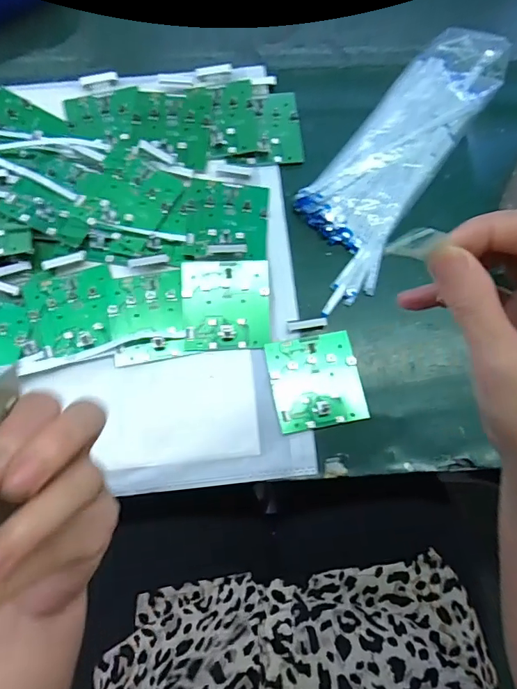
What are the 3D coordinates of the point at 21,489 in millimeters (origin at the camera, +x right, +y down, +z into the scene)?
(-81, 49, 162)

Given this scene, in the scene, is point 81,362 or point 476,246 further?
point 81,362

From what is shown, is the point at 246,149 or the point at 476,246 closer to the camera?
the point at 476,246

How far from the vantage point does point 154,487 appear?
38.8 cm

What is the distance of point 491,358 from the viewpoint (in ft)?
0.66

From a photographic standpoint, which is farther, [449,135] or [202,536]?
[202,536]

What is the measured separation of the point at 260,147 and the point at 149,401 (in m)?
0.26

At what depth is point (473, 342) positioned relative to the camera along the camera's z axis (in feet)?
0.67

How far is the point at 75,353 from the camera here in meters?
0.41

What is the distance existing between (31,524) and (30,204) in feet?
1.10

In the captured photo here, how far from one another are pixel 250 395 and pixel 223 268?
0.379 feet

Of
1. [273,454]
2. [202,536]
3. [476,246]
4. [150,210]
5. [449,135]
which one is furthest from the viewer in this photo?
[202,536]

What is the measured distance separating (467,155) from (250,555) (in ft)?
1.62

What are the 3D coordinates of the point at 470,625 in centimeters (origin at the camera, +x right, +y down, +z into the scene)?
(18.6, 24.7, 41.8)

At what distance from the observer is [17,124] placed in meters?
0.46

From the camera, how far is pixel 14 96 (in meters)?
0.46

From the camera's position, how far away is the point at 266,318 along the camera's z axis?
0.42 metres

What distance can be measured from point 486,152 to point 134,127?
13.91 inches

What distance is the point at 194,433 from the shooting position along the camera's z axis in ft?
1.32

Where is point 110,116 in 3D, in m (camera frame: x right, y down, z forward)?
(-0.145, -0.224, 0.468)

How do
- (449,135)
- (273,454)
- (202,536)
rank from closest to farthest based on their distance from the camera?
(273,454), (449,135), (202,536)

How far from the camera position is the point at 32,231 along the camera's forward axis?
16.37 inches

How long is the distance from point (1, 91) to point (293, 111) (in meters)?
0.28
